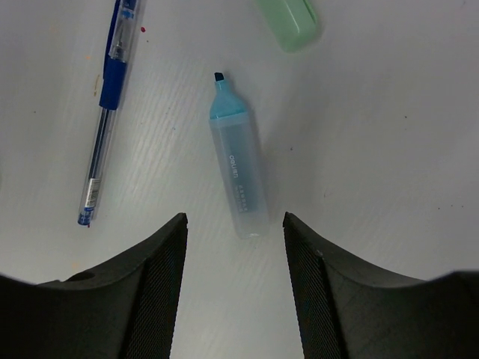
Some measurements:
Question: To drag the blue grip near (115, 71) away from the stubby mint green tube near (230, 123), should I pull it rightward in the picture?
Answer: no

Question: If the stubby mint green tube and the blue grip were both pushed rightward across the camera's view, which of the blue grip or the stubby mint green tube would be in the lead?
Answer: the stubby mint green tube

